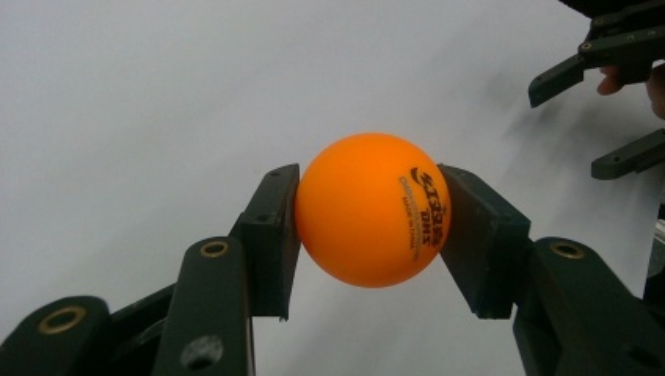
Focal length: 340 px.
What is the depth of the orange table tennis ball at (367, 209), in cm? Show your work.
True size ≈ 4.0 cm
Edge pixels: (295, 209), (449, 209)
Size in the image = 449 - 295 = 154 px
Distance from the camera = focal length × true size / size in the image = 340 × 4.0 / 154 = 8.8 cm
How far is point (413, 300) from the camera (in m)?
0.20
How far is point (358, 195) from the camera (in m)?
0.08
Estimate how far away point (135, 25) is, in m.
0.26
